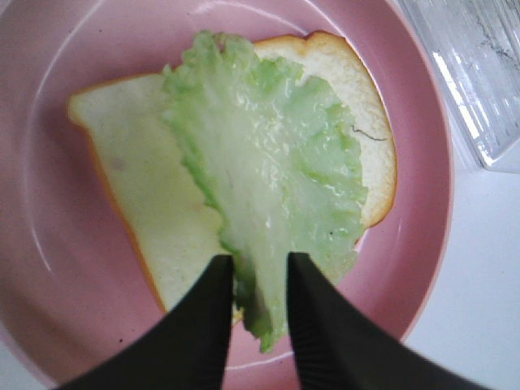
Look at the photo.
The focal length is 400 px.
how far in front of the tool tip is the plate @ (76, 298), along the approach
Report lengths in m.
about 0.025 meters

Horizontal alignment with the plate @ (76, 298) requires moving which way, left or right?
left

